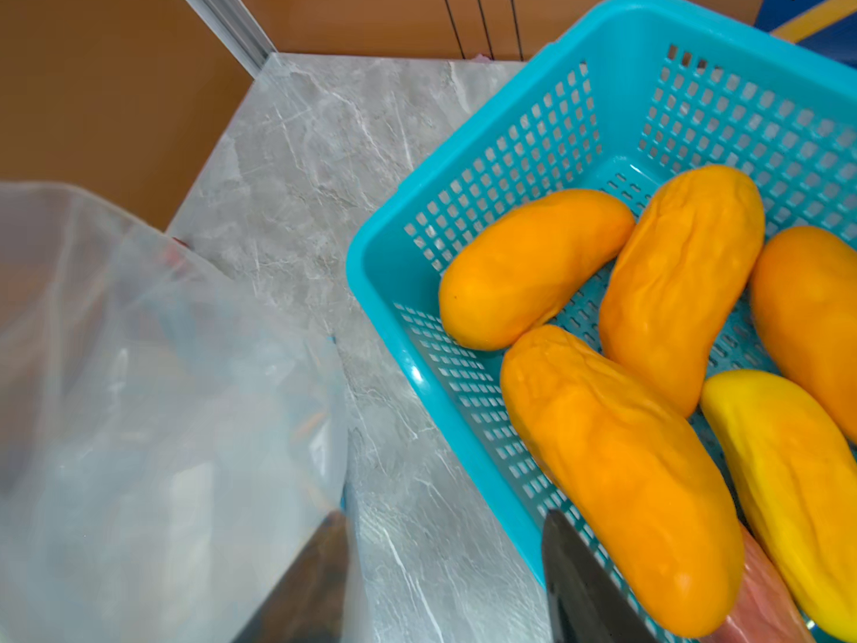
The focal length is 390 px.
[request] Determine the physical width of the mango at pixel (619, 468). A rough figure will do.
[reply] 6 cm
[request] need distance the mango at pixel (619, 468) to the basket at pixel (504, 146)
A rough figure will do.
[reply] 20 cm
